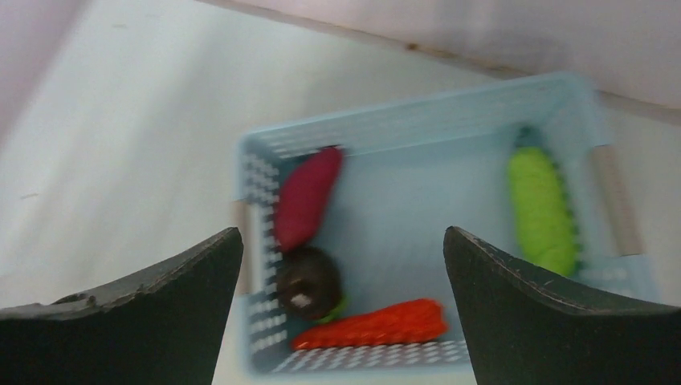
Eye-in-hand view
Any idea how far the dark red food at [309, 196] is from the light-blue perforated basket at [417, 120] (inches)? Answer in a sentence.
The vector from the dark red food at [309, 196] to the light-blue perforated basket at [417, 120] has a length of 5 inches.
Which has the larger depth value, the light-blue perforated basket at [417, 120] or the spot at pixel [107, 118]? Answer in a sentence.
Of the light-blue perforated basket at [417, 120] and the spot at pixel [107, 118], the one farther from the camera is the spot at pixel [107, 118].
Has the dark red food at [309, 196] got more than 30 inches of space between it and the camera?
no
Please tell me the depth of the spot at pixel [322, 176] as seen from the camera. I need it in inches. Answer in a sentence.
From the lens, the spot at pixel [322, 176] is about 13 inches away.
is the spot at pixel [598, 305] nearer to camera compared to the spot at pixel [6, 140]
yes
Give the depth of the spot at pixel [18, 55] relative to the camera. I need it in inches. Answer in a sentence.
Measured from the camera, the spot at pixel [18, 55] is 19 inches away.
